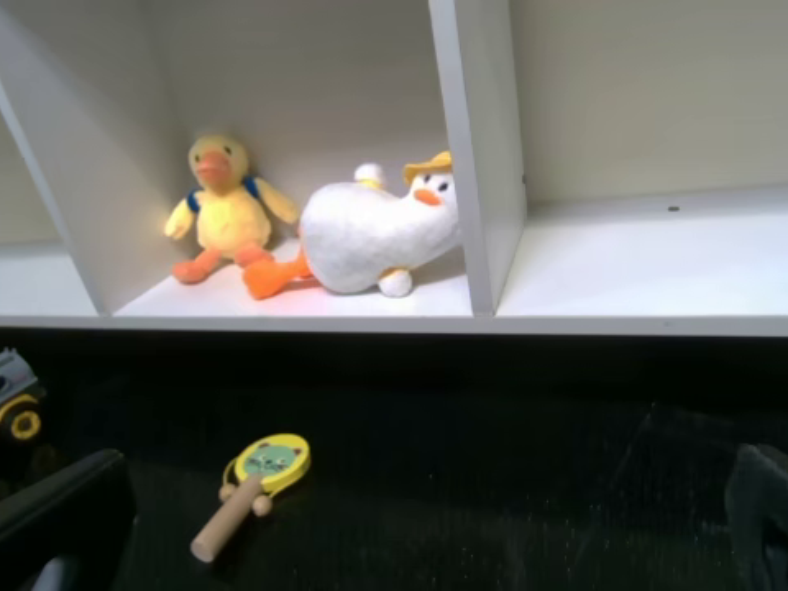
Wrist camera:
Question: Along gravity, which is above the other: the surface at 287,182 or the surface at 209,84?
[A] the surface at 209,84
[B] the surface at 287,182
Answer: [A]

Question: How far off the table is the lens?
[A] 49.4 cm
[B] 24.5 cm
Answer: [B]

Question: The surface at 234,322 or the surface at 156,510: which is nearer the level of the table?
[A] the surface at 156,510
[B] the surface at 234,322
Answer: [A]

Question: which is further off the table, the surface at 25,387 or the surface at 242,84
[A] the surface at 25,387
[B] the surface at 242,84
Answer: [B]

